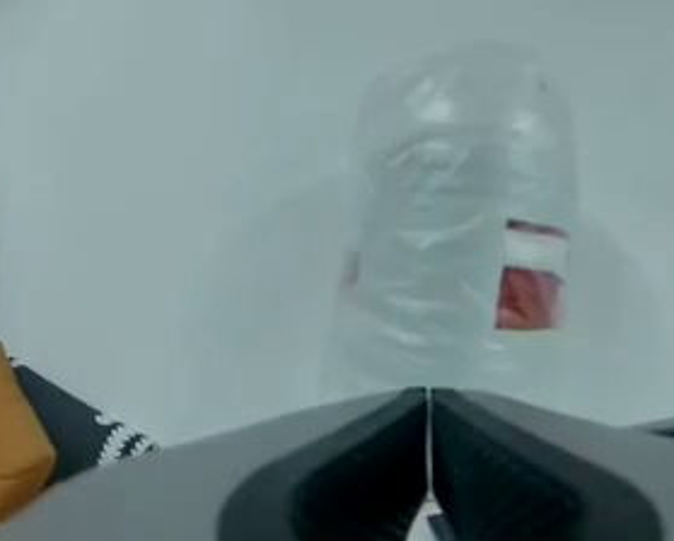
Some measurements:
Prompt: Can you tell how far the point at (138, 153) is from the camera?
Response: 79.9 cm

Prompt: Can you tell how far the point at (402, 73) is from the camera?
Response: 33.2 cm

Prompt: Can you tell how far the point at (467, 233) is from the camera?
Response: 29.7 cm

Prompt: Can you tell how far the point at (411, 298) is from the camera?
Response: 31.8 cm

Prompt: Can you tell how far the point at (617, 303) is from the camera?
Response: 49.0 cm

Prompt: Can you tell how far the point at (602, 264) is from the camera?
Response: 49.8 cm

